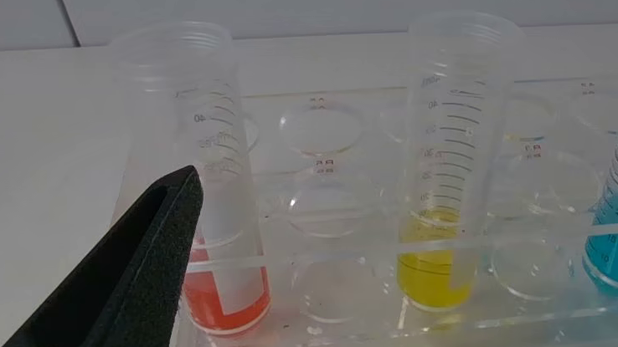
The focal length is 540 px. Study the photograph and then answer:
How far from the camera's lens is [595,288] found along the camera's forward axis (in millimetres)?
217

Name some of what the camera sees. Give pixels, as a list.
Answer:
- clear many-holed rack (431, 336)
- red-liquid tube (218, 237)

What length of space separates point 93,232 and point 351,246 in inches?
4.84

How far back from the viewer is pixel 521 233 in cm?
23.9

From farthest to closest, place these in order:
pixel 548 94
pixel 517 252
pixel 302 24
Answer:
pixel 302 24 > pixel 548 94 > pixel 517 252

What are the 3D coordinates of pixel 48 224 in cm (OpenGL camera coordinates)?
(-12.3, -2.5, -27.3)

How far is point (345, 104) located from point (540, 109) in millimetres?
120

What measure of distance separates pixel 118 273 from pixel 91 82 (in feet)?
0.973

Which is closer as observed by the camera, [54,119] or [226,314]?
[226,314]

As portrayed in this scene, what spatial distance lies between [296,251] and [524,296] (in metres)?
0.101

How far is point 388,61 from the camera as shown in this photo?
14.34 inches

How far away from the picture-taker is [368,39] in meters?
0.386

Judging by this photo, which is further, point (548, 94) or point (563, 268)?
point (548, 94)

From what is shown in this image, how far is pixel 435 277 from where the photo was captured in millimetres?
195

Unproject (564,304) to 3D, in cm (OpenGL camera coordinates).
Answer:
(10.9, -5.6, -21.6)

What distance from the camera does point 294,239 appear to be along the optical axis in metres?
0.253

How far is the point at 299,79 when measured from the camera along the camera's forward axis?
1.158 feet

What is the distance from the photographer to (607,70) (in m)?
0.348
